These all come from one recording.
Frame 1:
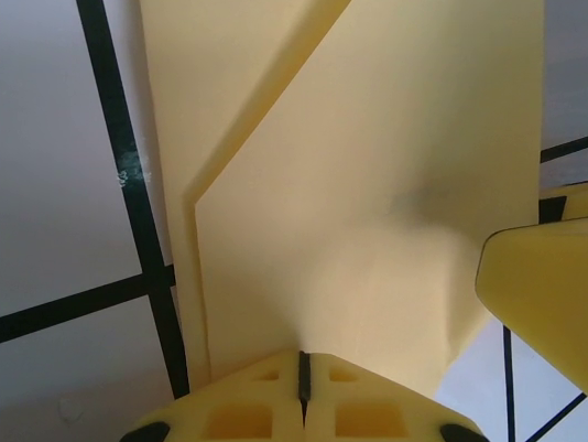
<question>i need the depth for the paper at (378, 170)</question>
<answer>97 millimeters</answer>
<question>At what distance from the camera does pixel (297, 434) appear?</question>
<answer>62 millimeters</answer>
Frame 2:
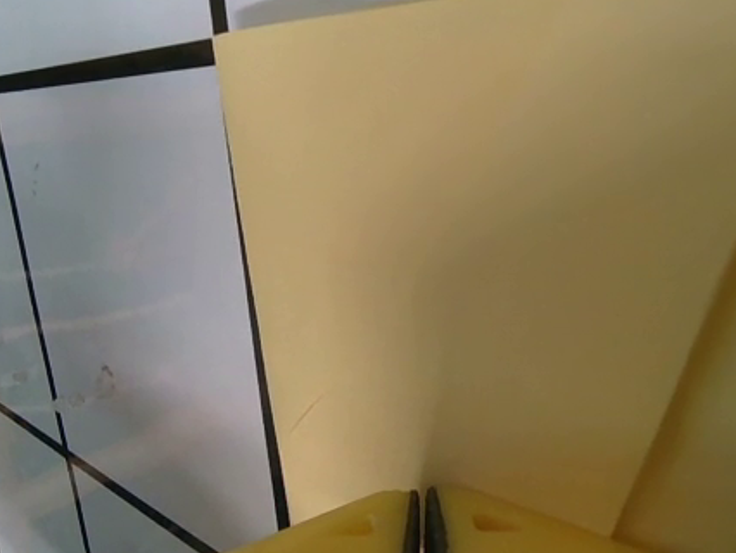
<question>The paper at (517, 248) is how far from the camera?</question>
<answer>75 millimeters</answer>
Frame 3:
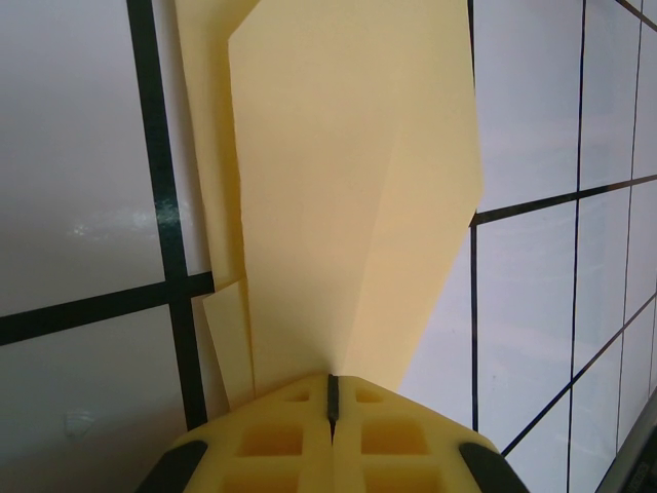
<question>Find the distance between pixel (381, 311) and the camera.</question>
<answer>107 millimeters</answer>
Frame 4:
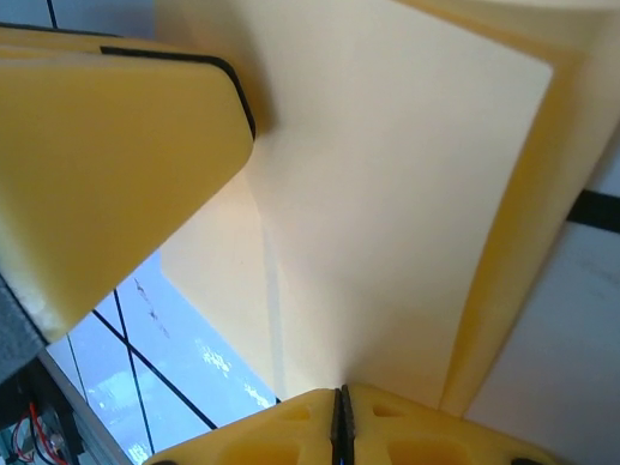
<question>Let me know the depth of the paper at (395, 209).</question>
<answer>71 millimeters</answer>
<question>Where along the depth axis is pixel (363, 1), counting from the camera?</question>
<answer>64 millimeters</answer>
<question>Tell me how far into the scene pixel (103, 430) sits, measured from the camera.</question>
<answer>289 millimeters</answer>
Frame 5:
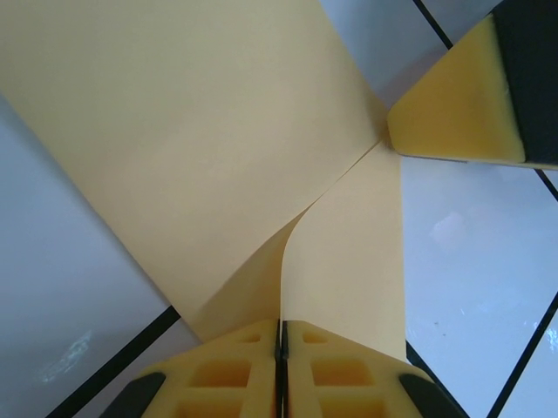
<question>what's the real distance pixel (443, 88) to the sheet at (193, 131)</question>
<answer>69 millimeters</answer>
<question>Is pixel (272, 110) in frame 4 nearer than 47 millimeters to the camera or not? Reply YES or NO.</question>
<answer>NO</answer>
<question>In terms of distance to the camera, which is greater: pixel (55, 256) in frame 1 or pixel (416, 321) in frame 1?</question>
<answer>pixel (416, 321) in frame 1</answer>
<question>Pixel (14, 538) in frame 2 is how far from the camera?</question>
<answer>264 millimeters</answer>
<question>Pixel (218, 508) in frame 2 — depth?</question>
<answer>141 millimeters</answer>
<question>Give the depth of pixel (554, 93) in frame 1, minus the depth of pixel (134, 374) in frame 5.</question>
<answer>52 millimeters</answer>
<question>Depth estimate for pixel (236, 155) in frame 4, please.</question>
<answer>74 millimeters</answer>
